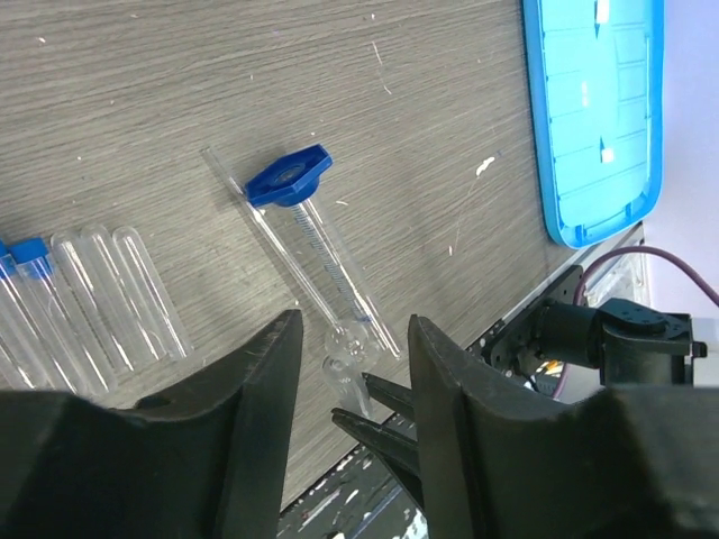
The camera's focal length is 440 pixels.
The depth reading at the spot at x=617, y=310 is 40.9 cm.
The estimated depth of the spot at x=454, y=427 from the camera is 8.3 cm.
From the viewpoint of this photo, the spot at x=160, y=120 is 23.3 cm away.
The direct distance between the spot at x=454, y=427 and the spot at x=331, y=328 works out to 23.5 cm.
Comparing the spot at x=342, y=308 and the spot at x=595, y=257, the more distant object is the spot at x=595, y=257.
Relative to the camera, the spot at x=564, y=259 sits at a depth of 52.1 cm.
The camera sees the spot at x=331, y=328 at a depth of 31.5 cm.
